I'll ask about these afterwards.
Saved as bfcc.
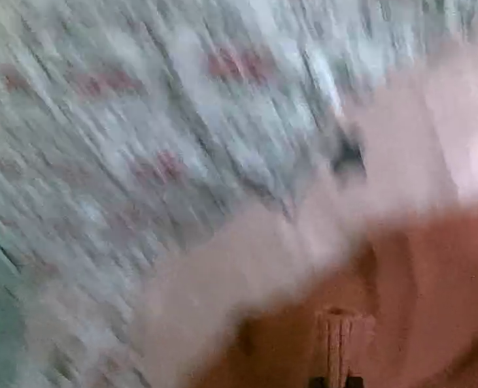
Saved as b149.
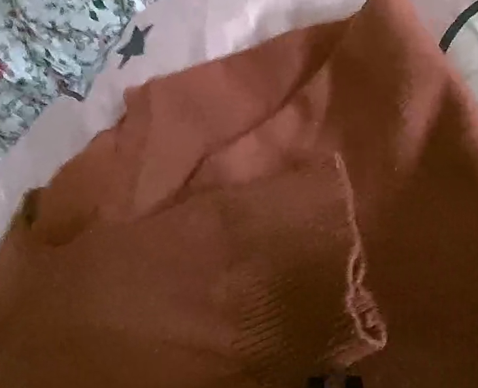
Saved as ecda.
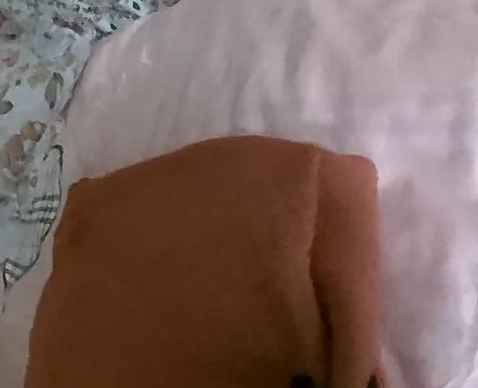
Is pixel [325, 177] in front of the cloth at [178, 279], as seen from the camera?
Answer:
Yes.
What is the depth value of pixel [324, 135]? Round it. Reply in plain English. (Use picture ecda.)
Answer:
The estimated depth of pixel [324, 135] from the camera is 18 centimetres.
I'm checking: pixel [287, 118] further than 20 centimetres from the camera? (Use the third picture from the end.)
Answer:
Yes.
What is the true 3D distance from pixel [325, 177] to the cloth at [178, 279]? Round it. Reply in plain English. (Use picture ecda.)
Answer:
The direct distance between pixel [325, 177] and the cloth at [178, 279] works out to 7 centimetres.
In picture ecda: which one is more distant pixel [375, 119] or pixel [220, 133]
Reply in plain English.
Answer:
Checking pixel [375, 119] against pixel [220, 133], the farther from the camera turns out to be pixel [220, 133].
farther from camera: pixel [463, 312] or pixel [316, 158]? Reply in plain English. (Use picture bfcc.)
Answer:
Looking at pixel [463, 312] and pixel [316, 158], the one further back is pixel [316, 158].
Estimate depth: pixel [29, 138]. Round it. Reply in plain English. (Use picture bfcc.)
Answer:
Pixel [29, 138] is at a depth of 43 centimetres.
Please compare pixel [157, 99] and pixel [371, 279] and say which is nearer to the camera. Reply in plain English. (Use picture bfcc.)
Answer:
Of pixel [157, 99] and pixel [371, 279], nearest the camera position is pixel [371, 279].
